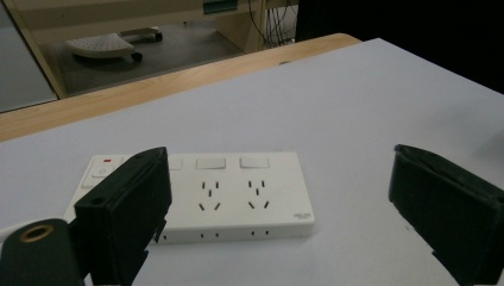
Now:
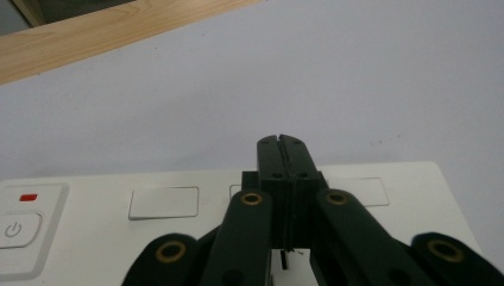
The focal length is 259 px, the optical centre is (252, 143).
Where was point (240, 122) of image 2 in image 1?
[208, 139]
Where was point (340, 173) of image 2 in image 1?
[251, 155]
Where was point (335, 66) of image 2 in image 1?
[264, 113]
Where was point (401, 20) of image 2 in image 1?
[308, 90]
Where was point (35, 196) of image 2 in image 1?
[110, 160]
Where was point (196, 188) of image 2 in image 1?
[182, 160]
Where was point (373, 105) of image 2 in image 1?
[281, 132]
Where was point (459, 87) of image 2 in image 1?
[332, 124]
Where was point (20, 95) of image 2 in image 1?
[90, 125]
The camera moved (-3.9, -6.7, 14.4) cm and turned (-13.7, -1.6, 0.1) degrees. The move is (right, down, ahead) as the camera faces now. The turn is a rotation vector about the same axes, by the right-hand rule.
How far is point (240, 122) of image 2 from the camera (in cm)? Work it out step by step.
Match in image 1: (208, 139)
Lens distortion: small
With the camera's turn undone = (208, 139) rotated by (13.7, 1.6, -0.1) degrees = (214, 76)
Parallax in y = 76 - 122 = -46 px
Pixels from centre = 76 - 143 = -67 px
Depth = (focal length * move down - pixels from centre * move ahead) / parallax = (259 * (-6.7) - (-67) * 14.4) / (-46) = (-1735.3 - (-964.8)) / (-46) = -770.5 / (-46) = 16.8 cm
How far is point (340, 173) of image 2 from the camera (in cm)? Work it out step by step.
Match in image 1: (251, 155)
Lens distortion: small
With the camera's turn undone = (251, 155) rotated by (13.7, 1.6, -0.1) degrees = (258, 92)
Parallax in x = 258 - 340 = -82 px
Pixels from centre = 258 - 252 = 6 px
Depth = (focal length * move right - pixels from centre * move ahead) / parallax = (259 * (-3.9) - 6 * 14.4) / (-82) = (-1010.1 - 86.4) / (-82) = -1096.5 / (-82) = 13.4 cm
